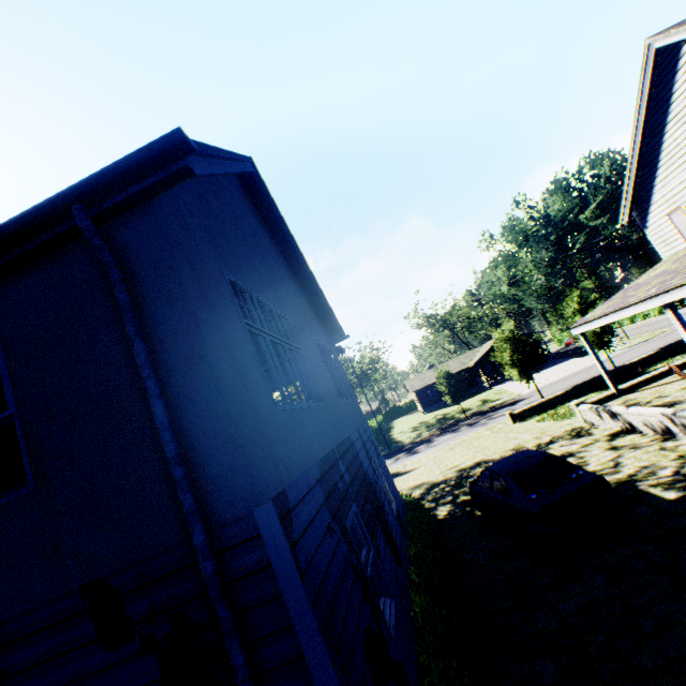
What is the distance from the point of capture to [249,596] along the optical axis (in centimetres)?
285

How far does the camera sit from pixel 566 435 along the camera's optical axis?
47.4ft

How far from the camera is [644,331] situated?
43219 mm

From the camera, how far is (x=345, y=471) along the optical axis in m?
6.21

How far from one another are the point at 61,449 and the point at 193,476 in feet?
4.63

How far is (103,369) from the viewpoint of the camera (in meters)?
3.38

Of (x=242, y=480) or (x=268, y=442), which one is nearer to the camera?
(x=242, y=480)

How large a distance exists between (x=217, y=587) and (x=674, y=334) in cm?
4329

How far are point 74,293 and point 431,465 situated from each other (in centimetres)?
2230

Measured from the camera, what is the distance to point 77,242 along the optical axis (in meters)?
3.66

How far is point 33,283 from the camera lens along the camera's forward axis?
144 inches

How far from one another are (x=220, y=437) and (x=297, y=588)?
1395mm

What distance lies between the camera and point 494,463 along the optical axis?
31.1 feet

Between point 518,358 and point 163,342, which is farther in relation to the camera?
point 518,358

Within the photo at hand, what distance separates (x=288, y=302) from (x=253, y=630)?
6.54 m

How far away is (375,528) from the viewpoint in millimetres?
6414

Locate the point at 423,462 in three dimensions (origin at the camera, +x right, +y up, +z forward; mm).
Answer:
(6164, -9103, 26125)

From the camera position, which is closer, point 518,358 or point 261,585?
point 261,585

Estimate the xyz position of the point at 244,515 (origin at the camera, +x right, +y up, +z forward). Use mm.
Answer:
(-845, -1482, 2955)

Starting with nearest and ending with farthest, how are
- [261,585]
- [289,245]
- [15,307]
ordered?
[261,585], [15,307], [289,245]

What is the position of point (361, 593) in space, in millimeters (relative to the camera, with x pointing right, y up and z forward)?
(229, -3061, 4195)

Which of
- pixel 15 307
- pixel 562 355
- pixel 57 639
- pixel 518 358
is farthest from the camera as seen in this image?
pixel 562 355

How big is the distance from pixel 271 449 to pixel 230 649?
1567mm
